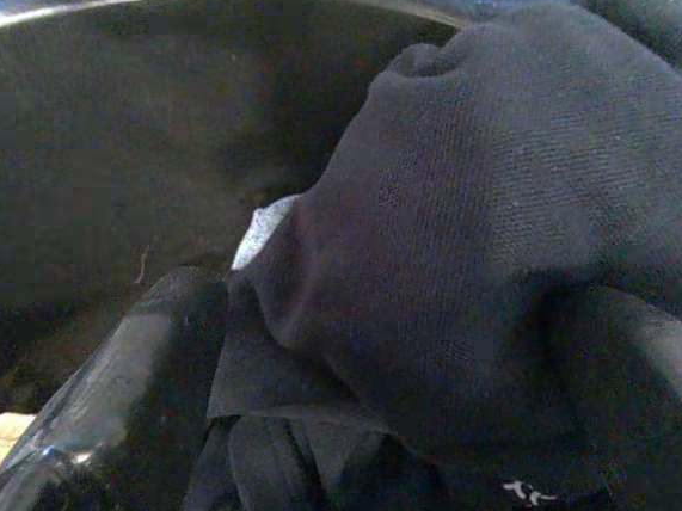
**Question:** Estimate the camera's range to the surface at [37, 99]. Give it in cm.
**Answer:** 17 centimeters

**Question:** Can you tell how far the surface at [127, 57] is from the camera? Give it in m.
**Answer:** 0.17 meters

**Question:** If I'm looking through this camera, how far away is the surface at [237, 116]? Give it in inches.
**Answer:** 8 inches

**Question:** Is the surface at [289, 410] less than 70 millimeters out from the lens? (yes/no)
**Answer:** no

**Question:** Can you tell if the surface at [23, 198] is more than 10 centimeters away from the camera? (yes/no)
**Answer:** yes

